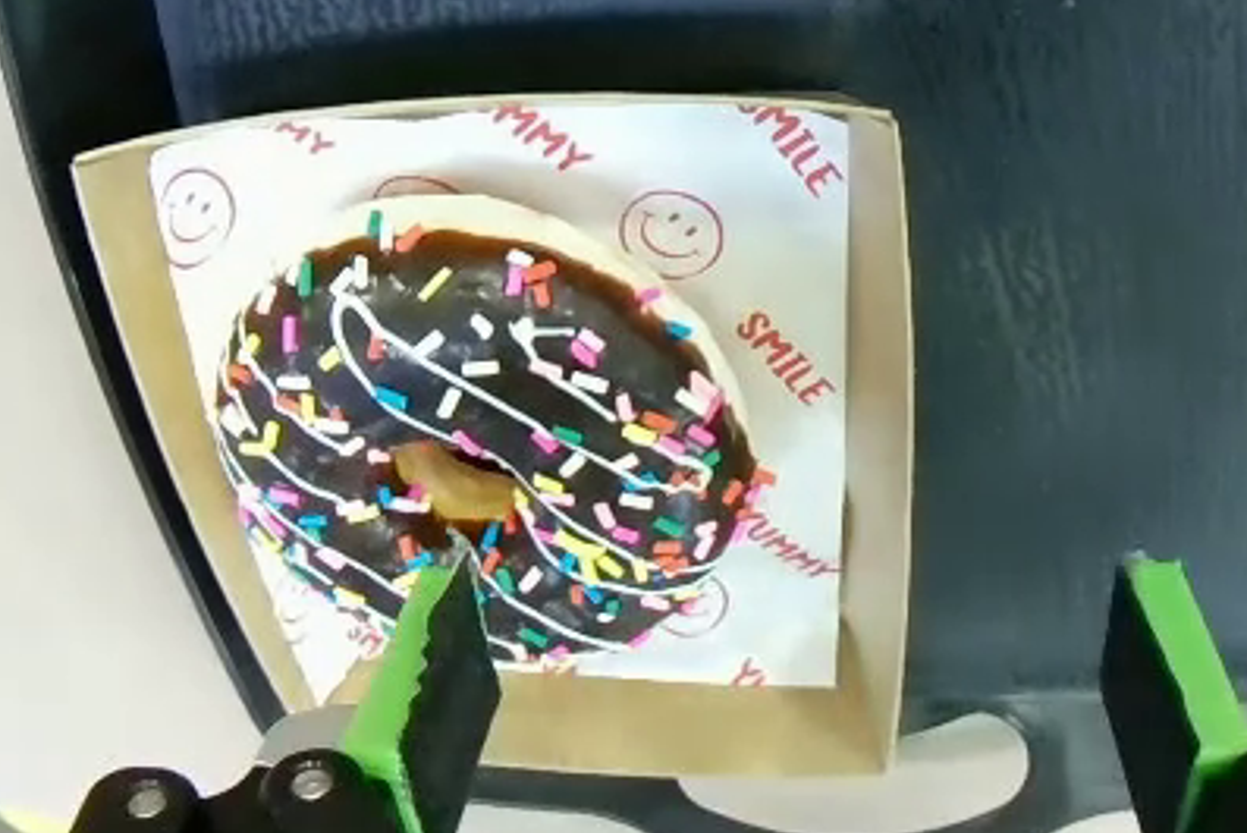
To reach the chocolate donut @ (453, 331), the box @ (642, 724) would have to move horizontally in the image, toward the left.
Vertical direction in the photo, the chocolate donut @ (453, 331) to the box @ (642, 724): down.
